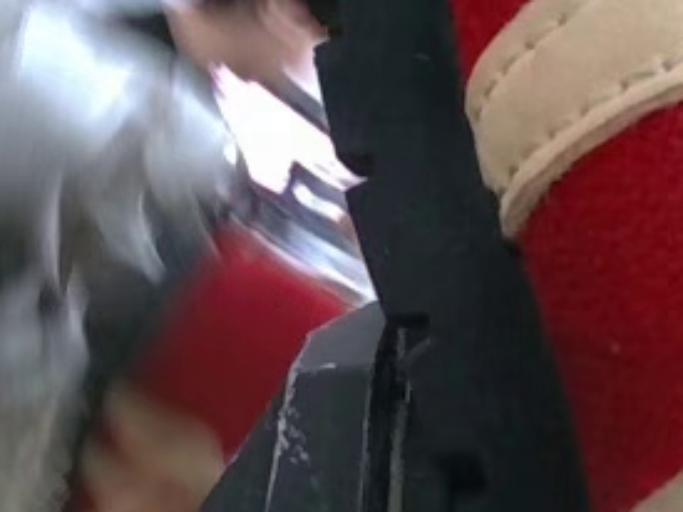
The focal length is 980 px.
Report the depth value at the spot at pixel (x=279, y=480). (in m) Somewhere near 0.071 metres.
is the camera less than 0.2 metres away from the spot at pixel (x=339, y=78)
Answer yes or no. Yes
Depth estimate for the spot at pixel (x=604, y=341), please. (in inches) 2.3 inches or so.
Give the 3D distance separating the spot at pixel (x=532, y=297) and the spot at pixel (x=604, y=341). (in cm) Approximately 0.7 centimetres.
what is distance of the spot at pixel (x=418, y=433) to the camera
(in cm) Somewhere near 7.0 centimetres.
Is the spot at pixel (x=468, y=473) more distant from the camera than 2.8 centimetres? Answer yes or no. Yes
